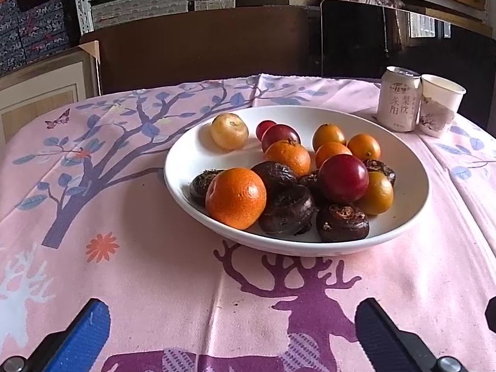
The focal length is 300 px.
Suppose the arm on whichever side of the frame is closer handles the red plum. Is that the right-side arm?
yes

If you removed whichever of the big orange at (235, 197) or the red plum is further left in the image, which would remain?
the red plum

